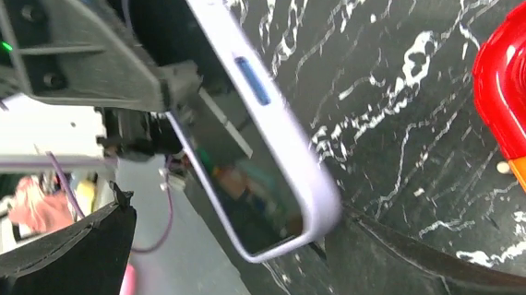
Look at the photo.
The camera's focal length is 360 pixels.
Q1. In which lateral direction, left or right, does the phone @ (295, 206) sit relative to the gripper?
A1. Right.

